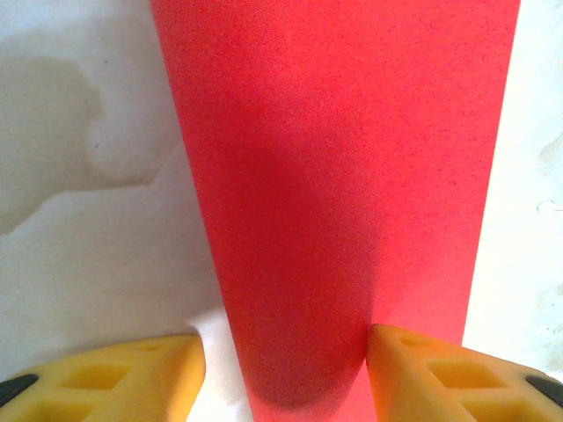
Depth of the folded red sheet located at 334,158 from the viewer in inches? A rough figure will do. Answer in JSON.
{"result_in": 3}
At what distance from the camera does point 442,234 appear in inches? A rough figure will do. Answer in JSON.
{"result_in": 4}
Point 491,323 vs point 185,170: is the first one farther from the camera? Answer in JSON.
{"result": true}
